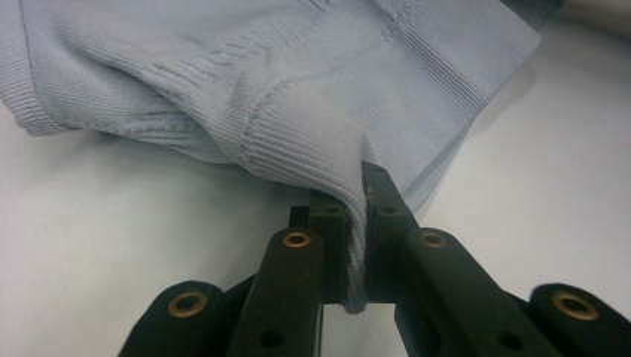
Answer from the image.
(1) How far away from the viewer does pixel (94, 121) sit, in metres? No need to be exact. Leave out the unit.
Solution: 0.11
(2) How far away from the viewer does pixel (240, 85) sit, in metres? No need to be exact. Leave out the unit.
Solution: 0.10
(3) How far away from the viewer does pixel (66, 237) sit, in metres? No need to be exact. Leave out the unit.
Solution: 0.13
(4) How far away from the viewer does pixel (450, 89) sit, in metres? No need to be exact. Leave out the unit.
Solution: 0.16
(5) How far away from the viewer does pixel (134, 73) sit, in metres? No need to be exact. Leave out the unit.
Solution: 0.10
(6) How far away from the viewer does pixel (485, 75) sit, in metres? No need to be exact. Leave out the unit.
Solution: 0.16
